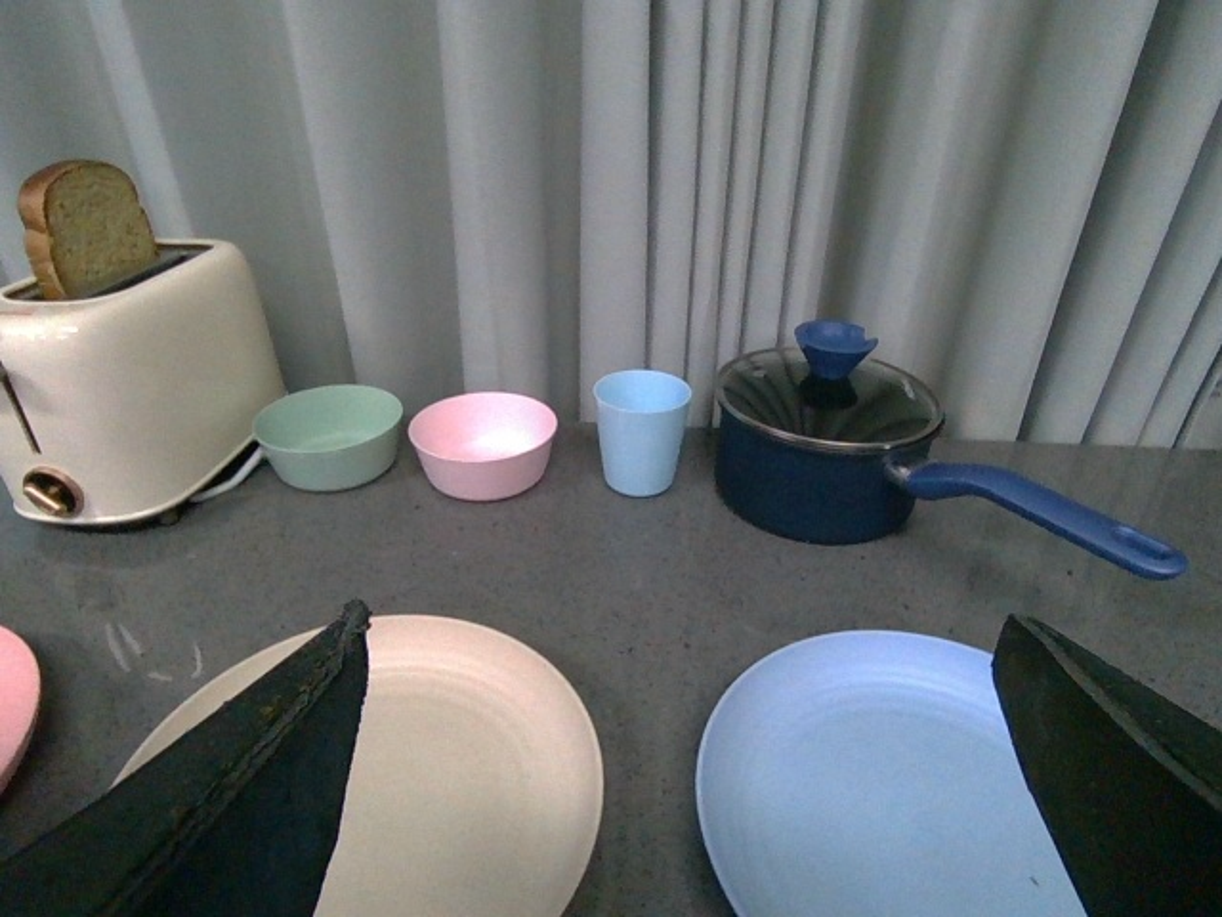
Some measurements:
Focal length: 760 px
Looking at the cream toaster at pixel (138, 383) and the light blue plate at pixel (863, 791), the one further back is the cream toaster.
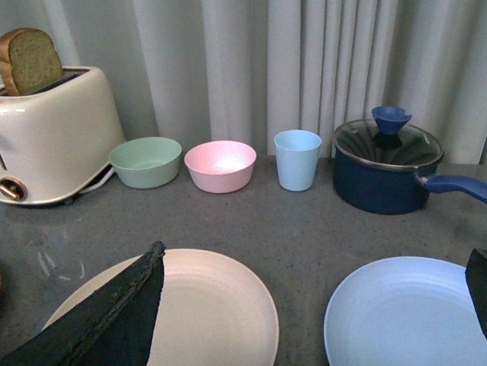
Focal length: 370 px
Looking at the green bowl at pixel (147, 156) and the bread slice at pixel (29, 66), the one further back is the green bowl.
